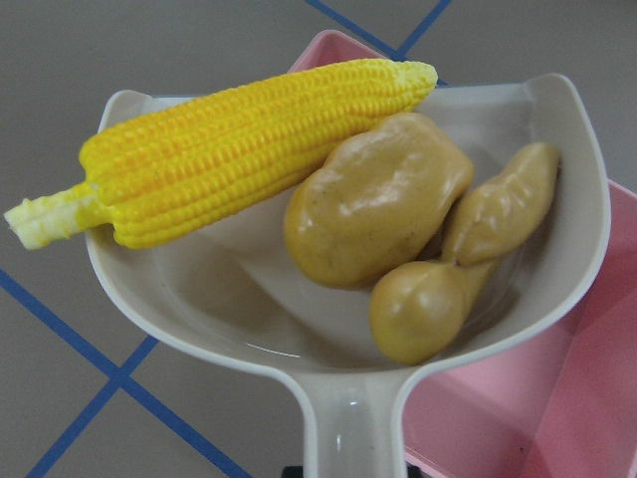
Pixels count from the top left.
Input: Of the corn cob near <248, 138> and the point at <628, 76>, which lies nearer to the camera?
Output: the corn cob near <248, 138>
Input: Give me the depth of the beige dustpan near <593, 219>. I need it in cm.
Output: around 19.1cm
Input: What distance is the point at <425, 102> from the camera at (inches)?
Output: around 9.0in
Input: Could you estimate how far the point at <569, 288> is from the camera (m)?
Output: around 0.176m
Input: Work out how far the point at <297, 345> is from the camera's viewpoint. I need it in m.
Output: around 0.205m
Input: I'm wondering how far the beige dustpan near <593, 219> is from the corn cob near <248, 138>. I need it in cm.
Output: around 14.5cm
